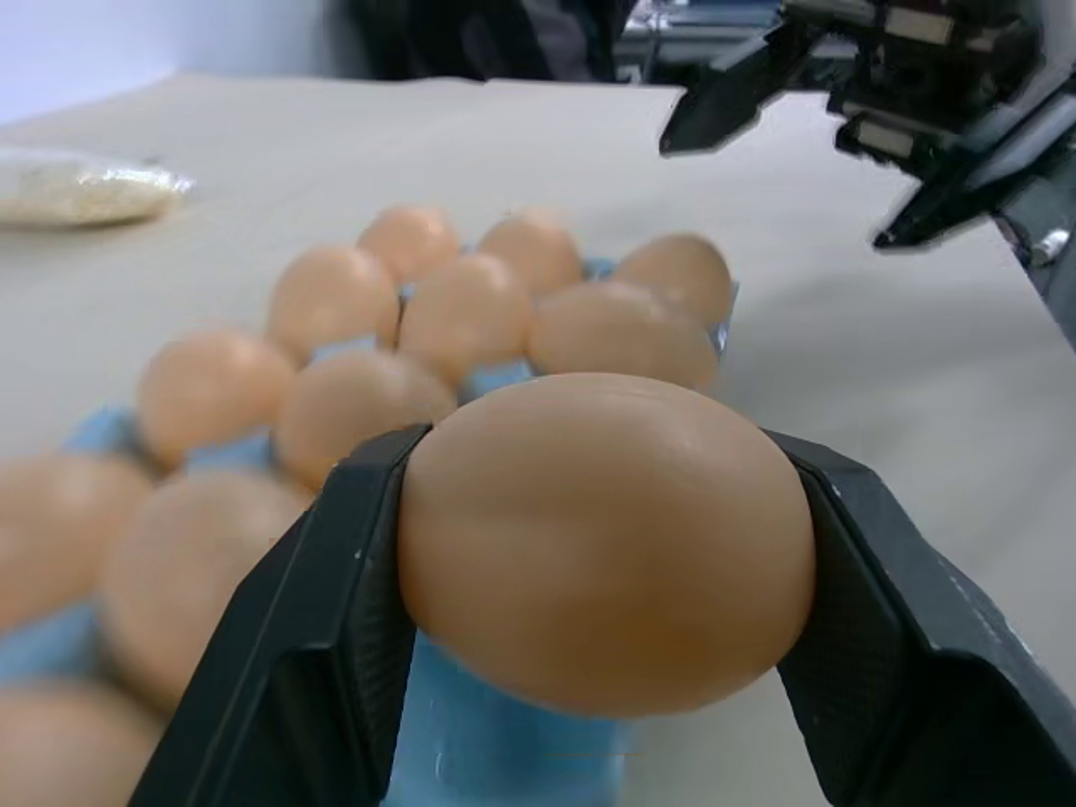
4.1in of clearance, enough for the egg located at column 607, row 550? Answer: yes
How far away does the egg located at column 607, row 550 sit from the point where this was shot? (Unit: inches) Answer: approx. 2.6in
